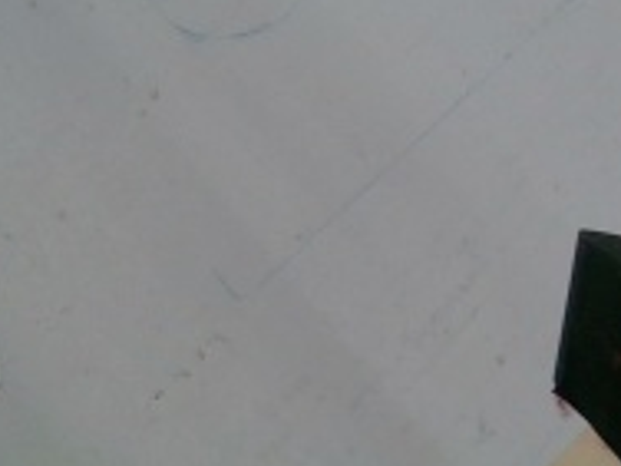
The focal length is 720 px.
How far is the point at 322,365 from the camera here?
0.259 meters

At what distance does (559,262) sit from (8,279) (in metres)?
0.202

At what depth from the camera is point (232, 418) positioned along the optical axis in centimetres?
25.0

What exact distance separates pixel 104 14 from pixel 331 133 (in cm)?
9.5

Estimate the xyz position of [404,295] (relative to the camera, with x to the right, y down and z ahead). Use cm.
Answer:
(3.3, 2.3, 26.9)

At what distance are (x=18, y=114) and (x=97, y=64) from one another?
0.034m

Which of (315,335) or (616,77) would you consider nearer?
(315,335)

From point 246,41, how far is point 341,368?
12.5 cm

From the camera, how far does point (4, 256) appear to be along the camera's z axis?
0.784ft

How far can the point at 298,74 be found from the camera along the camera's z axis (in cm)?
27.0

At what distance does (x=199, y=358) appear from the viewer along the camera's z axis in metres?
0.250

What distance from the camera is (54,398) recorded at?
0.237 meters

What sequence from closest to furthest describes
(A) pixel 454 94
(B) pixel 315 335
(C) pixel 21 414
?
(C) pixel 21 414 < (B) pixel 315 335 < (A) pixel 454 94

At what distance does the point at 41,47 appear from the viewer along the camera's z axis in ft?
0.821

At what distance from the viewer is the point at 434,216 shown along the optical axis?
0.902 ft

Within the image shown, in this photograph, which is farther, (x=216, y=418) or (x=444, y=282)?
(x=444, y=282)

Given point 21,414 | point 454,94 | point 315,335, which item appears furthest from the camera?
point 454,94

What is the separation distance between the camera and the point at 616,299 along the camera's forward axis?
0.095 meters

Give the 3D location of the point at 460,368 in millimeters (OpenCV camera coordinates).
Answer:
(53, 49, 270)

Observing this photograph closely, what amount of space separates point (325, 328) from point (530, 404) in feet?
0.264

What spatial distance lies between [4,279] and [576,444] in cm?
21.5

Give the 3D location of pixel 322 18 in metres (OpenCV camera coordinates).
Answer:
(0.003, -0.081, 0.275)
